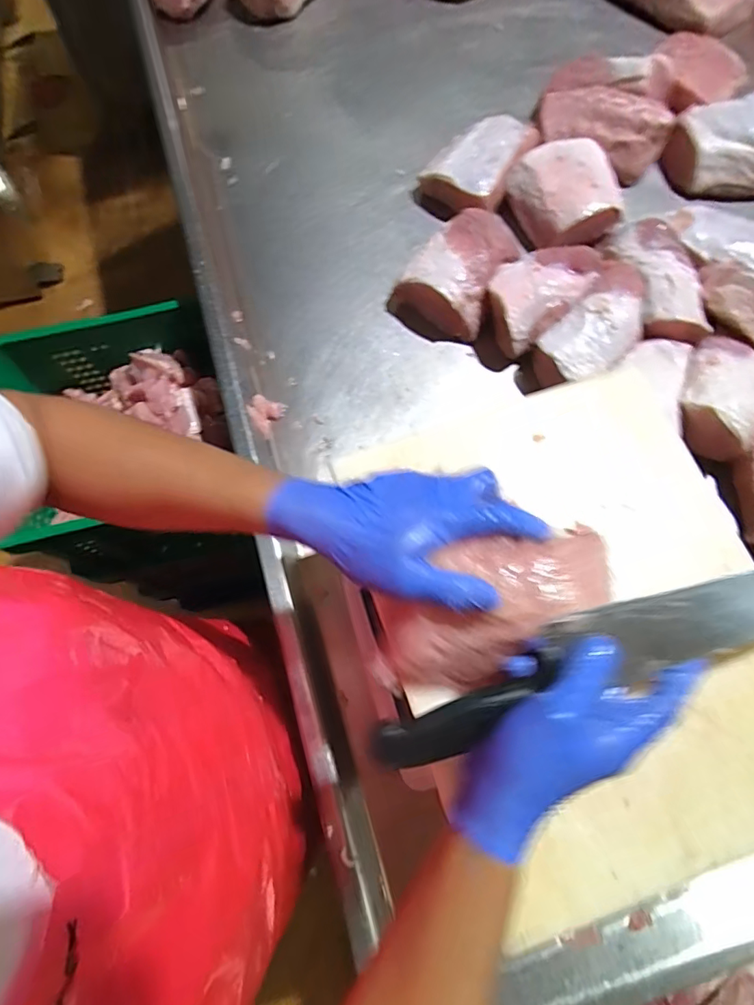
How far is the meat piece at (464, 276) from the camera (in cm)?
67.9
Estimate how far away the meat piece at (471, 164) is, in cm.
75.3
